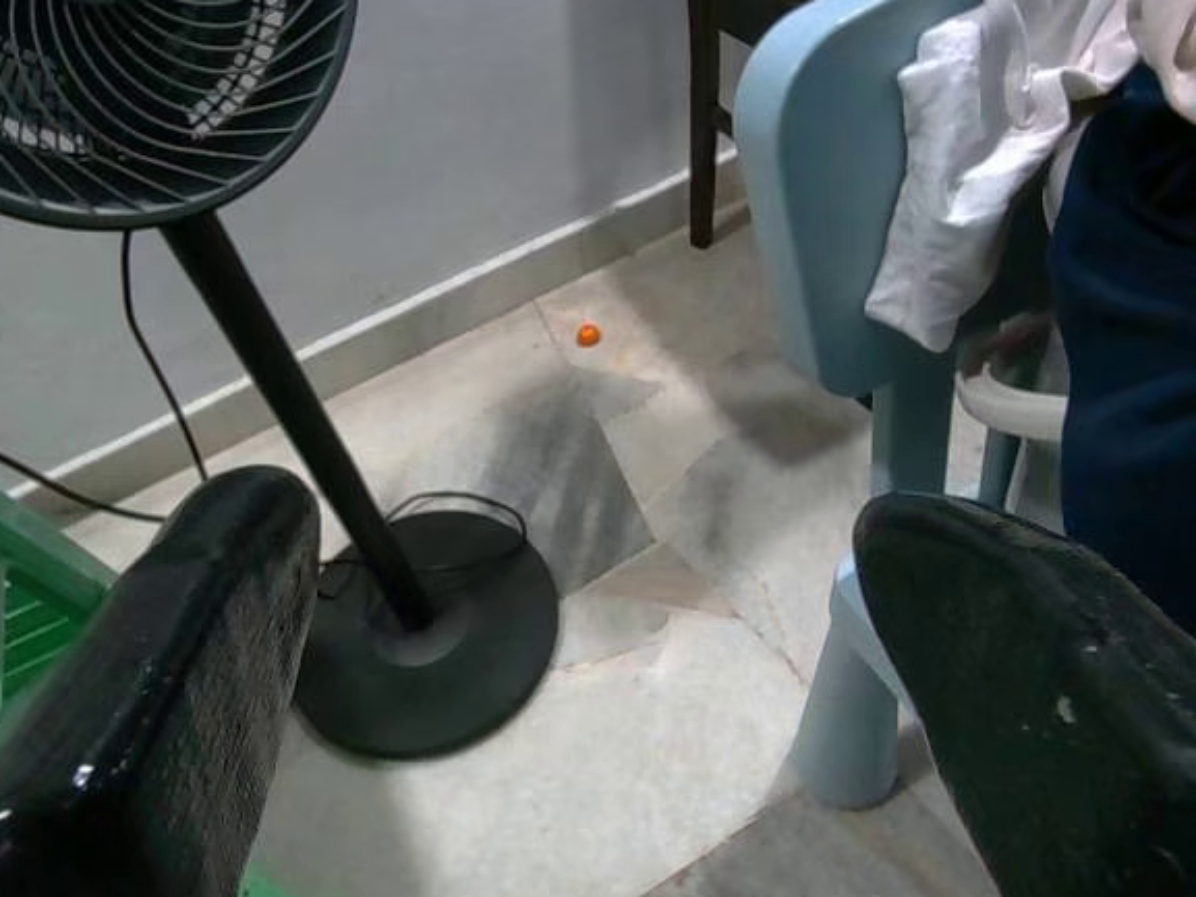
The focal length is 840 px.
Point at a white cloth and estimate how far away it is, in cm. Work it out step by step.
Location: (995, 79)
Edges: (918, 56), (1049, 154)
Span in the image = sqrt((1049 - 918)^2 + (154 - 56)^2) = 164 px
Physical span ≈ 6.3 cm
Depth = focal length * physical span / span in the image = 840 * 6.3 / 164 = 32.3 cm
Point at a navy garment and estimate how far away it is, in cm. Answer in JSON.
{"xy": [1124, 235], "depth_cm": 26.0}
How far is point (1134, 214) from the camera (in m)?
0.258
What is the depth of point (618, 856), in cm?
77.5
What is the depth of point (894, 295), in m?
0.369
